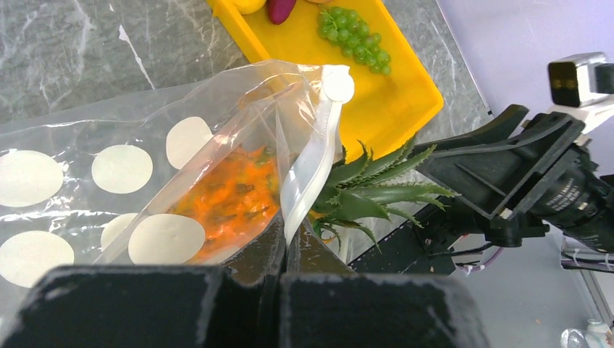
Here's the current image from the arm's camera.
### Estimate the distance between the camera and the spot at (x=29, y=262). (Unit: m) Leave out the unit.
0.320

### Depth to the spot at (x=525, y=319), please. (Unit: m) Leave out the unit.
0.620

### Work out how far the spot at (x=458, y=220) is from the camera's viewpoint. (Unit: m) Leave out the unit.
0.538

### How far are the spot at (x=85, y=254) and the spot at (x=498, y=228) from each other in m? Leave out the unit.
0.535

